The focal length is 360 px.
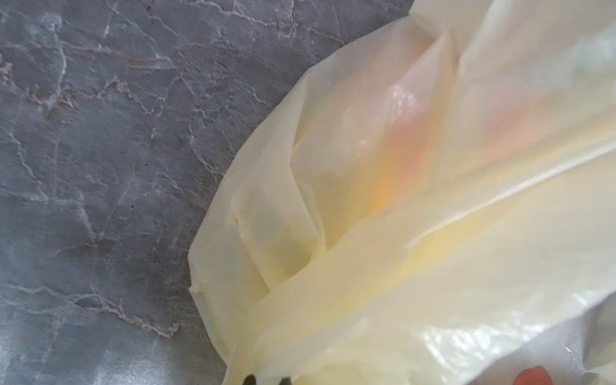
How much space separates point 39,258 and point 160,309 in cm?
4.1

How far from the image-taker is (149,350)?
119mm

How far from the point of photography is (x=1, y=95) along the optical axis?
9.5cm

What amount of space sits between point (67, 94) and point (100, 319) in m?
0.068

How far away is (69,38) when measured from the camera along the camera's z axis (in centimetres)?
10.4

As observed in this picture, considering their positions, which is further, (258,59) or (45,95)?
(258,59)

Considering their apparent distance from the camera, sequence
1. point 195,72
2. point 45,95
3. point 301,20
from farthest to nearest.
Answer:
point 301,20 → point 195,72 → point 45,95

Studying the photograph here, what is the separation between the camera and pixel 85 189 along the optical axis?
0.107m

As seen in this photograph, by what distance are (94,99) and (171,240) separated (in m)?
0.050

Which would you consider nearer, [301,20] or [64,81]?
[64,81]

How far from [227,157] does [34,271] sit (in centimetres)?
7.1

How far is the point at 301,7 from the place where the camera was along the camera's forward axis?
0.146 meters

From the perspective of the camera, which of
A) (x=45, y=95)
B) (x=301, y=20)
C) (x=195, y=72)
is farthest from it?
(x=301, y=20)

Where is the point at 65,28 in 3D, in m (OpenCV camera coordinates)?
(-0.076, -0.048, 0.103)

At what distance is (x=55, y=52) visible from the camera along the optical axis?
102mm

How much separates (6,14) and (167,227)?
0.076 meters

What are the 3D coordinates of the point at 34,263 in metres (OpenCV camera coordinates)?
(-0.084, 0.020, 0.100)

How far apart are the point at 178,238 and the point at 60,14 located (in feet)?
0.249

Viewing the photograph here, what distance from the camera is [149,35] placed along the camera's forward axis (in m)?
0.116

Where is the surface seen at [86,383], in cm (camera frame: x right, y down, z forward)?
(-7.3, 5.8, 10.8)

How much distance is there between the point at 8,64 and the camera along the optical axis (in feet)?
0.315

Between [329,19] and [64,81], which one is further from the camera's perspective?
[329,19]

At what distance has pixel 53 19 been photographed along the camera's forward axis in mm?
102
